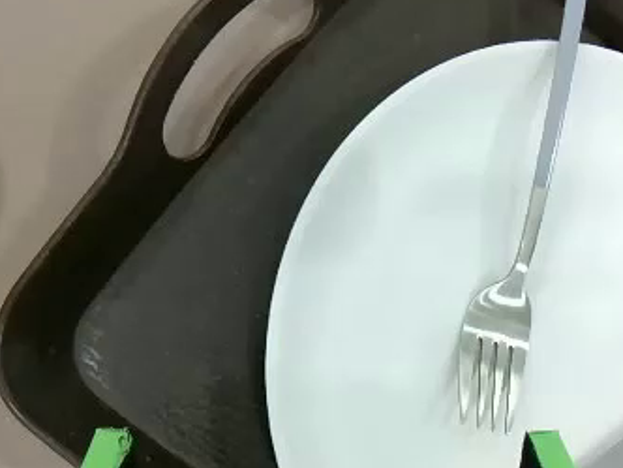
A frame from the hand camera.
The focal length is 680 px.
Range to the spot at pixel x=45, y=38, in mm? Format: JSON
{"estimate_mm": 253}

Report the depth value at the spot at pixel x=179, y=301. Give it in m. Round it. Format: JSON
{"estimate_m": 0.24}

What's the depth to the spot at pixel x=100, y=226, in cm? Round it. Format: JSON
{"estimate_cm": 22}

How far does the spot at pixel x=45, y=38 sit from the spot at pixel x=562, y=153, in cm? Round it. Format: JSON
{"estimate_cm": 21}

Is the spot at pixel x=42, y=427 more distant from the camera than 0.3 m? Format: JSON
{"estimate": false}

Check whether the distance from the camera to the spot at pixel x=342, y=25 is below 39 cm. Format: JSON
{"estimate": true}

